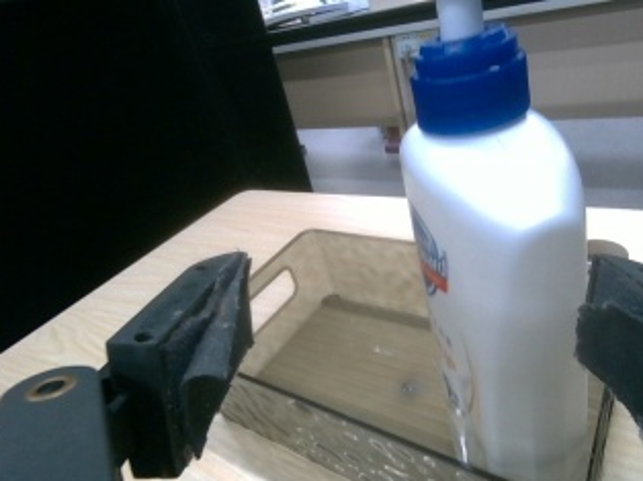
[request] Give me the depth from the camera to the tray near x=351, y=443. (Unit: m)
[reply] Somewhere near 0.235 metres.
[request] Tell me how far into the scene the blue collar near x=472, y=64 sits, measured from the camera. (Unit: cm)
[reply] 12.5 centimetres or so.
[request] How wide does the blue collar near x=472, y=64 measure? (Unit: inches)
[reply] Close to 1.3 inches.
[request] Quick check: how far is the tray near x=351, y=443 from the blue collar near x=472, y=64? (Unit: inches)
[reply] Just about 7.7 inches.
